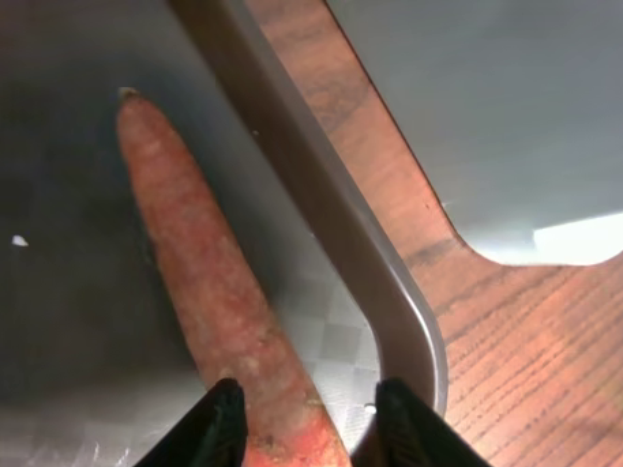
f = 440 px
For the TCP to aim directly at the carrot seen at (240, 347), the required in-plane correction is 0.6 inches left and 0.1 inches up.
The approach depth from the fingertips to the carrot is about 0.6 inches.
